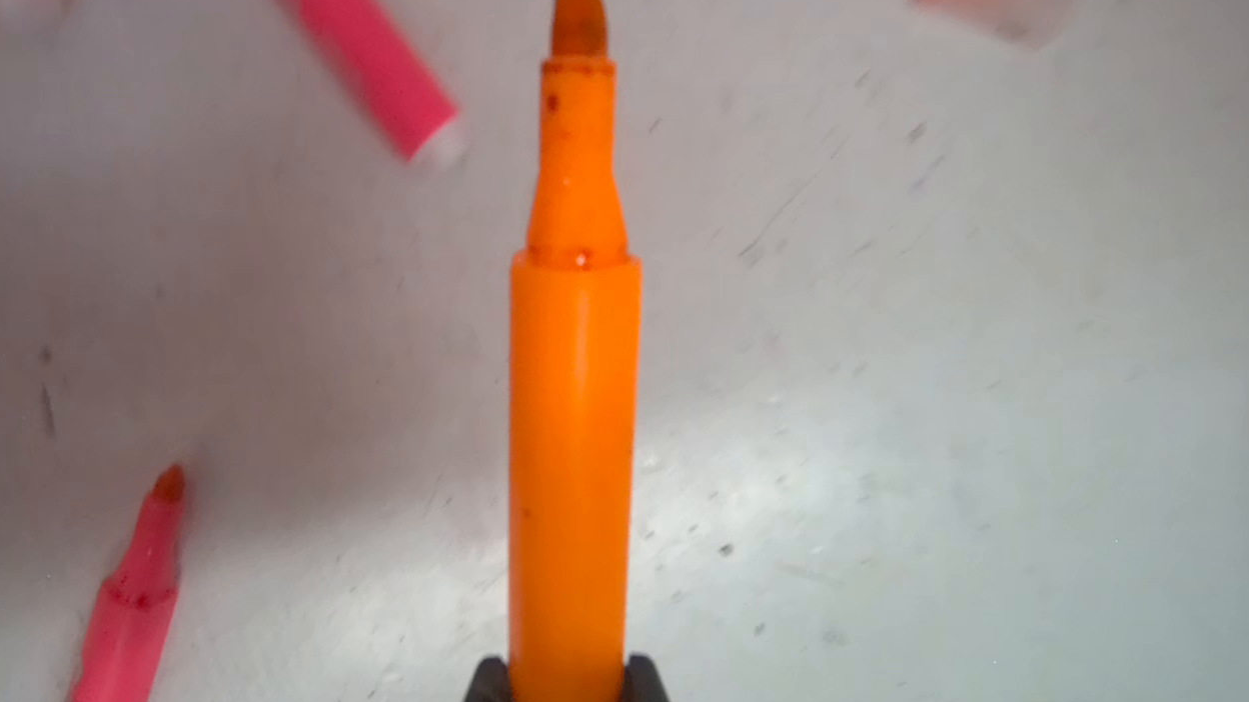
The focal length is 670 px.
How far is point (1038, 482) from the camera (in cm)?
19.2
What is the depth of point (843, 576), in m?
0.182
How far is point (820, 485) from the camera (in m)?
0.179
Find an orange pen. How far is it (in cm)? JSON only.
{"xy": [573, 269], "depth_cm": 6.9}
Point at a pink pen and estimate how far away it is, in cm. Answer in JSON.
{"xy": [126, 636], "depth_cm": 13.7}
